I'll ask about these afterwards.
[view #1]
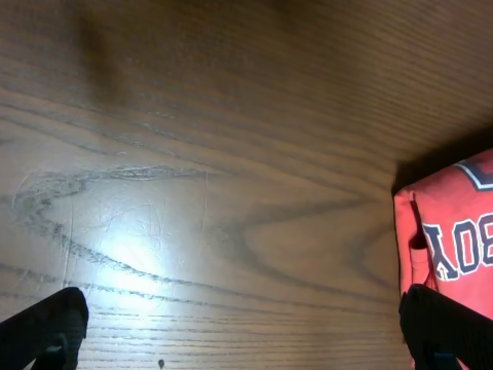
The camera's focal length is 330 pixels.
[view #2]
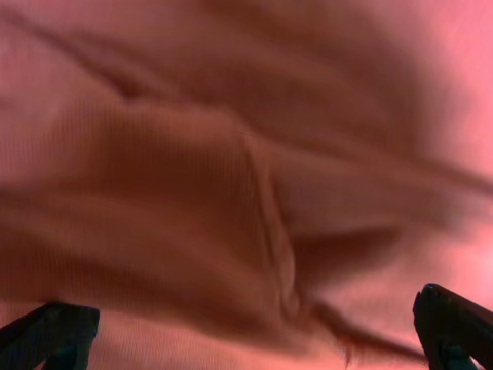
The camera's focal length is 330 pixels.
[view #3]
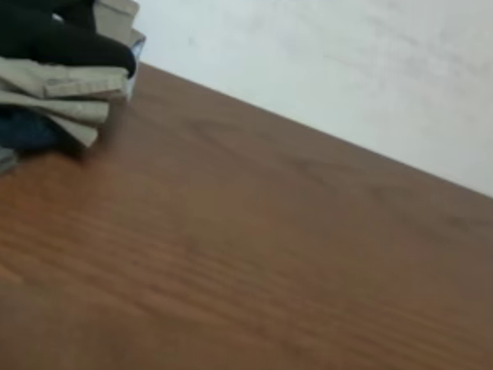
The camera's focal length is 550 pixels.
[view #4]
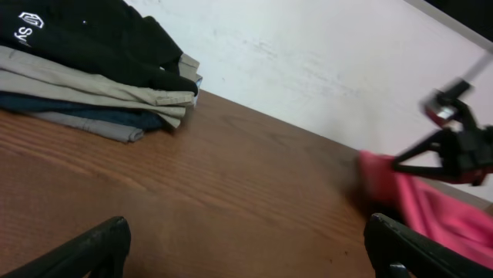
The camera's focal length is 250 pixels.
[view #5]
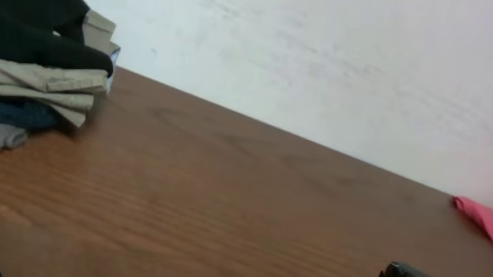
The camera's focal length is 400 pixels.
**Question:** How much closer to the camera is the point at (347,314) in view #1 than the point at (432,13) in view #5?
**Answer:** 0.367 m

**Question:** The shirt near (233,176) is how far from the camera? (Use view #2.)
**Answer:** about 0.102 m

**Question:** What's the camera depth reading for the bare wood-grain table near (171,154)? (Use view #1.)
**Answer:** about 0.185 m

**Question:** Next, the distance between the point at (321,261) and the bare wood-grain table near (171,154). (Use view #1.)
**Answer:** about 0.131 m

